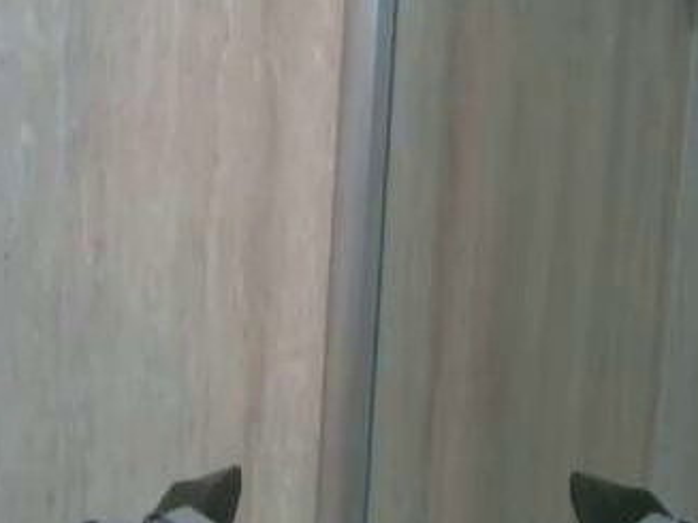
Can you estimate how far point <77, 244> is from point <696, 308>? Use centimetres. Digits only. 44.5
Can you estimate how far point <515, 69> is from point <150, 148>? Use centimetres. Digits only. 29.9
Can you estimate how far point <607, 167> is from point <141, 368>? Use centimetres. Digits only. 38.4
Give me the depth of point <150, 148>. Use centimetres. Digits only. 55.3
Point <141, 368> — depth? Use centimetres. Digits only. 56.7
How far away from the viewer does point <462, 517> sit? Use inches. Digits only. 23.7
